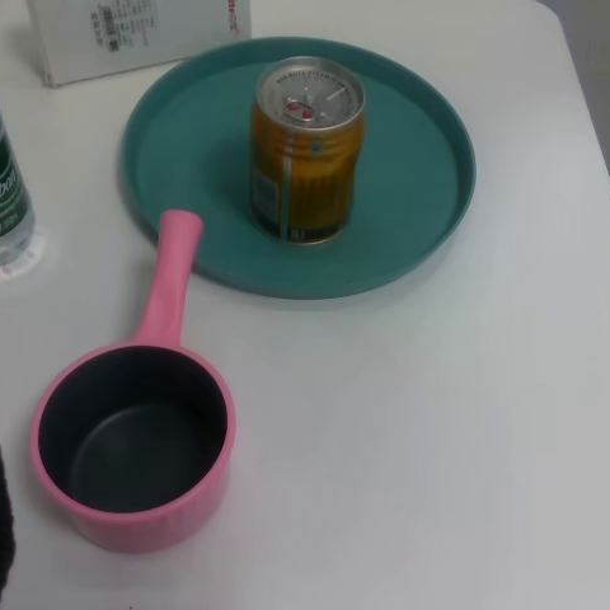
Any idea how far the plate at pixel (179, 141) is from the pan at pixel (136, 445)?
223 millimetres
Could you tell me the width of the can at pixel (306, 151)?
60 millimetres wide.
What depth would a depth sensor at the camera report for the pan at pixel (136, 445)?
I'd estimate 382 millimetres.
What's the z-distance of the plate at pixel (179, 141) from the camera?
Roughly 514 millimetres.
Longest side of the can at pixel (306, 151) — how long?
107 millimetres, roughly.
